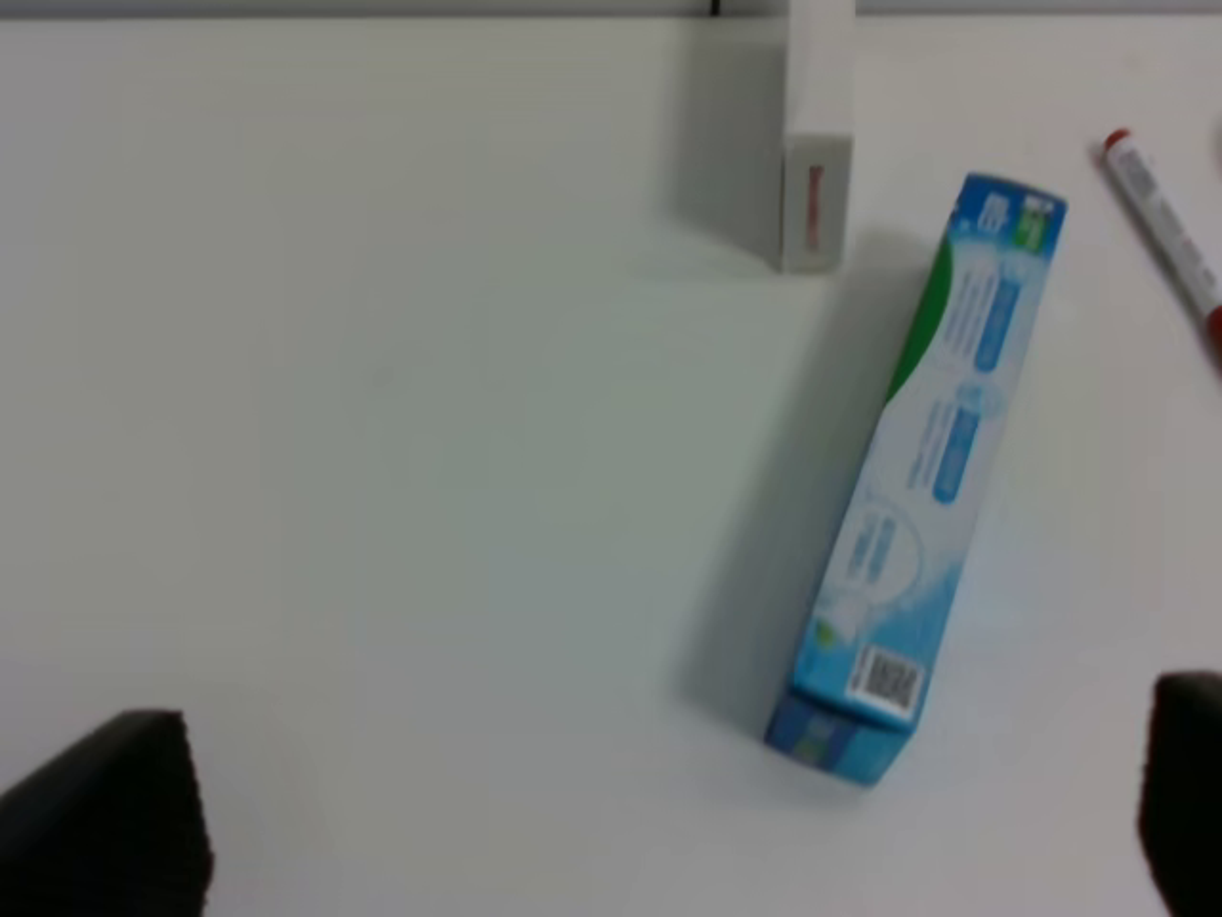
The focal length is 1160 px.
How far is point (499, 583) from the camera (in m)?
0.421
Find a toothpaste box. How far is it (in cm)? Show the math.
Position in the image: (919, 478)
Opposite edges: (868, 458), (983, 499)
Size in pixels = √((983 − 868)² + (499 − 458)²) = 122 px
True size ≈ 4.0 cm
Distance = focal length × true size ÷ size in pixels = 1160 × 4.0 ÷ 122 = 38.0 cm
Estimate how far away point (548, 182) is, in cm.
52.8
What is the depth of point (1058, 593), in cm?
42.9
